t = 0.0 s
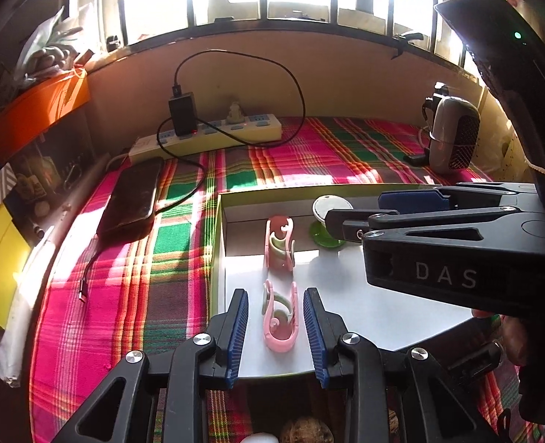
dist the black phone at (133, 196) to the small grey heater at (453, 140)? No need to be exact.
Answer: Approximately 443 mm.
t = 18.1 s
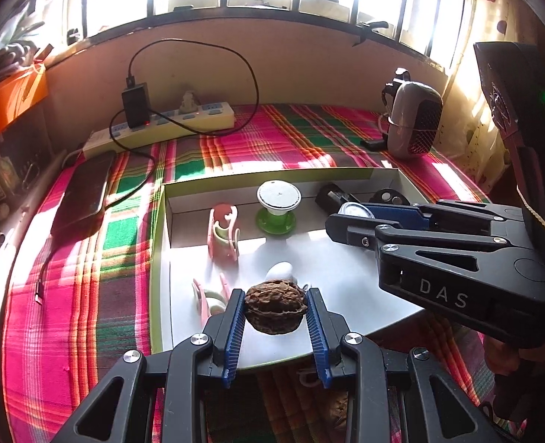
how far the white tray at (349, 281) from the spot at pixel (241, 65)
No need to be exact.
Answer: Approximately 427 mm.
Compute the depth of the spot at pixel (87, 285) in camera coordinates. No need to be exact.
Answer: Approximately 140 mm.
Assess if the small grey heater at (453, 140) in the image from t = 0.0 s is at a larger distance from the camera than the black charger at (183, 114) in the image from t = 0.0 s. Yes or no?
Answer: No.
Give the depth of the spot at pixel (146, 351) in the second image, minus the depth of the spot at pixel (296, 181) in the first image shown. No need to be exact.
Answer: -146 mm.
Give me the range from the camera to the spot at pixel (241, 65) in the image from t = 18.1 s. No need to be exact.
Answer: Approximately 371 mm.
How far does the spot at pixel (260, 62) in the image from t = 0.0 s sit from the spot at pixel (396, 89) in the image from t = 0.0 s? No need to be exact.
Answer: Approximately 318 mm.
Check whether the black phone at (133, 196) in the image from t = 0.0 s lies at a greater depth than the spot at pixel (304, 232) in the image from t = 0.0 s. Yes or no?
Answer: Yes.
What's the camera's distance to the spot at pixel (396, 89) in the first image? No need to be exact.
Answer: Approximately 418 mm.
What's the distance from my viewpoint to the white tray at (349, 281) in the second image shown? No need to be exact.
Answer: Approximately 164 mm.
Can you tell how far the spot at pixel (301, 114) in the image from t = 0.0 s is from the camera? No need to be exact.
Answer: Approximately 454 mm.
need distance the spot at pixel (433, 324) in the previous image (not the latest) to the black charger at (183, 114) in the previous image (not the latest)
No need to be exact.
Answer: Approximately 408 mm.
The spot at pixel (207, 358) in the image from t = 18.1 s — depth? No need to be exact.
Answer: Approximately 70 mm.
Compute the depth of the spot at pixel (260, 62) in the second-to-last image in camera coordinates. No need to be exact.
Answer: Approximately 367 mm.
